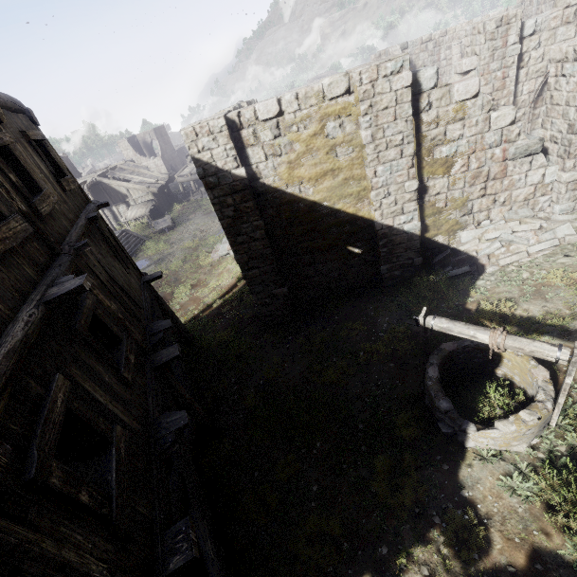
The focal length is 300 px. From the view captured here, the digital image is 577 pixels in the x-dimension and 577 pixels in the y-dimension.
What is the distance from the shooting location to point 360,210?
9598mm

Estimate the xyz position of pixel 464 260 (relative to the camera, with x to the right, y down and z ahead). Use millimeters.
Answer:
(5549, -910, 9641)

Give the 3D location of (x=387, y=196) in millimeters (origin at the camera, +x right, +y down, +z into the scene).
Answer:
(2946, -2739, 9004)

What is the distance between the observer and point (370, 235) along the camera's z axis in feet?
33.1

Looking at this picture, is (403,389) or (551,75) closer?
(403,389)

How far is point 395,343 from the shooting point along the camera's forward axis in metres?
8.64

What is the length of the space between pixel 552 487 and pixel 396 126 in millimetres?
8011

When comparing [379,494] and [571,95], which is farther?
[571,95]

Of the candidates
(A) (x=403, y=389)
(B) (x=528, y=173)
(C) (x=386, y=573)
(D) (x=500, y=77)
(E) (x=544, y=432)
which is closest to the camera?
(C) (x=386, y=573)

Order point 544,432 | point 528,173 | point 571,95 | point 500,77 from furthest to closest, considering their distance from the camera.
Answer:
1. point 500,77
2. point 528,173
3. point 571,95
4. point 544,432

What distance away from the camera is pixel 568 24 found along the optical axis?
429 inches

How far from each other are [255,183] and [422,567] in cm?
910

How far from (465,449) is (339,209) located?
6.87 metres

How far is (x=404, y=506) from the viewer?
530cm

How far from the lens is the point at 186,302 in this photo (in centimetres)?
1744

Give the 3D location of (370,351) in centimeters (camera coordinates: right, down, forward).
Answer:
(238, 182, 884)

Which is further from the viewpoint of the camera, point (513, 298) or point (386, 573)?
point (513, 298)

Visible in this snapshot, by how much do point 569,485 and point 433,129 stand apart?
26.7 feet

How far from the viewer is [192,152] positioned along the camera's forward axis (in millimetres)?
8380

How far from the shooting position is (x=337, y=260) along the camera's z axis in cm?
1057

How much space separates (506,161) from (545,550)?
900 centimetres

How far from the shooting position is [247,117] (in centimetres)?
811

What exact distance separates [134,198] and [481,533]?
37370mm
